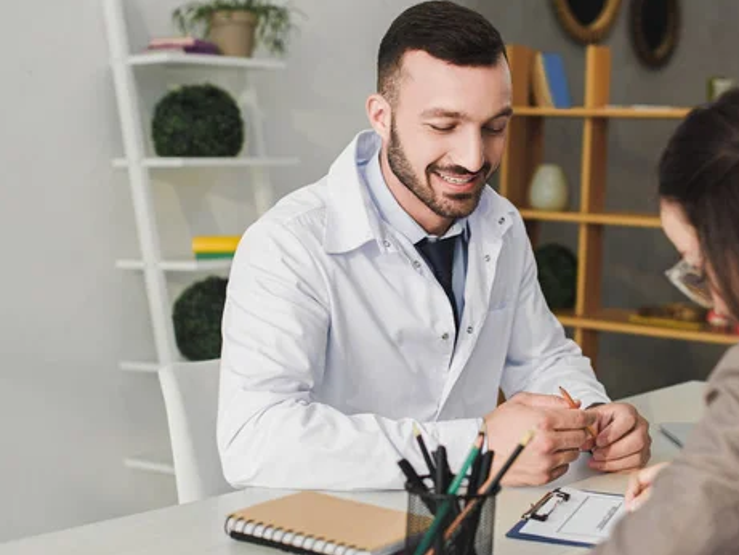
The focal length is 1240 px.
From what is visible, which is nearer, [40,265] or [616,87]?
[40,265]

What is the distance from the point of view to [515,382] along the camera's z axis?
219cm

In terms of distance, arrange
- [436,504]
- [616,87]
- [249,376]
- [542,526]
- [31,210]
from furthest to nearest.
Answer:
[616,87] > [31,210] > [249,376] > [542,526] > [436,504]

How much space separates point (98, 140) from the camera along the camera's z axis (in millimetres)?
3360

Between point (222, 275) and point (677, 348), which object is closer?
point (222, 275)

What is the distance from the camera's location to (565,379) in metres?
2.08

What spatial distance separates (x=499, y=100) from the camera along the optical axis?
187 centimetres

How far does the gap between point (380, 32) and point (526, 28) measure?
3.07 ft

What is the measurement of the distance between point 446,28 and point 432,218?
0.31m

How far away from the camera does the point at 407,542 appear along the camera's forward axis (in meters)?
1.24

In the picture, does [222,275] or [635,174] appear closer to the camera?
[222,275]

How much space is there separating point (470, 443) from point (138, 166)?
1.89m

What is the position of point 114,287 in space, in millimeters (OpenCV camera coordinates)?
(-709, 29, 3435)

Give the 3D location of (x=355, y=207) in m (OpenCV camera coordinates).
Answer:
(-0.02, -0.11, 1.94)

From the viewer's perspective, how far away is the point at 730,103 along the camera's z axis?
94 cm

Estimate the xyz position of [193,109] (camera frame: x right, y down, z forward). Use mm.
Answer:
(-474, -450, 3321)

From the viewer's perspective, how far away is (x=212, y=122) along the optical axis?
131 inches

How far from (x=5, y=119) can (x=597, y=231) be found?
2087 mm

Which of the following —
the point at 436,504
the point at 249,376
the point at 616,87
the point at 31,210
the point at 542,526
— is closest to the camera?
the point at 436,504

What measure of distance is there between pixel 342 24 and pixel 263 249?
228cm

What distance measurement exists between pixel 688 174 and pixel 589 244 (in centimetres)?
338

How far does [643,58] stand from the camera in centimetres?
538

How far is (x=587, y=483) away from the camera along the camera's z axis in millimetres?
1663
